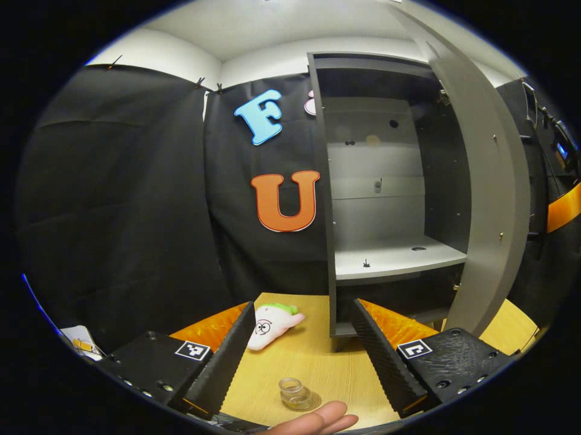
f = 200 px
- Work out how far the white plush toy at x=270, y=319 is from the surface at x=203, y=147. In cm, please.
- Around 91.5 centimeters.
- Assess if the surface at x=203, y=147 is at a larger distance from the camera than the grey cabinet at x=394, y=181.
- Yes.
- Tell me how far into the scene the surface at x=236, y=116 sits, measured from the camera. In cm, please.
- I'd say 85.6 centimeters.
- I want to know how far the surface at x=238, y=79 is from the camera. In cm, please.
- Around 84.0 centimeters.
